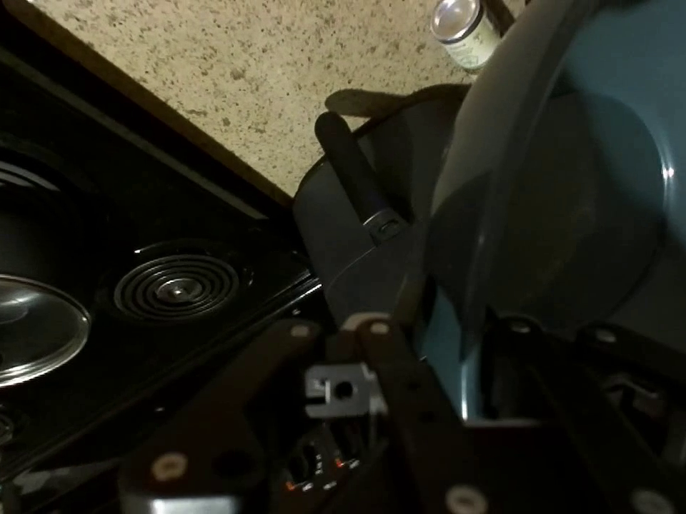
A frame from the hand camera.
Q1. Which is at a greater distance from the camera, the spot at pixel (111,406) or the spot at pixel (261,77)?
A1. the spot at pixel (111,406)

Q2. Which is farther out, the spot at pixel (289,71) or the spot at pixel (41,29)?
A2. the spot at pixel (289,71)

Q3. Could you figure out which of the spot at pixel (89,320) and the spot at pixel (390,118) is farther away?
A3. the spot at pixel (390,118)

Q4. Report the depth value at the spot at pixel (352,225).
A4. 55.6 centimetres

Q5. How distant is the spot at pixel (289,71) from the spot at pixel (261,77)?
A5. 2.8 centimetres

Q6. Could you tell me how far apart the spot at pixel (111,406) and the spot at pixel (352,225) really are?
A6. 53.6 centimetres

